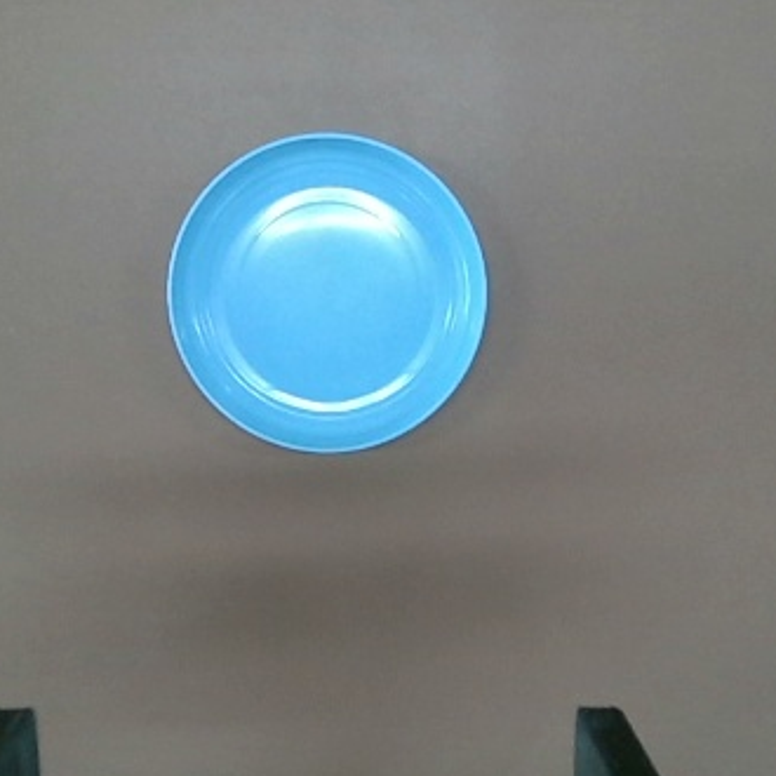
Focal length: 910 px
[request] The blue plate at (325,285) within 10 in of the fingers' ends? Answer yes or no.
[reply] no
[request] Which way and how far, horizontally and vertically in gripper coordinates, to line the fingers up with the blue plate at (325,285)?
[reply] left by 0.7 in / up by 3.5 in
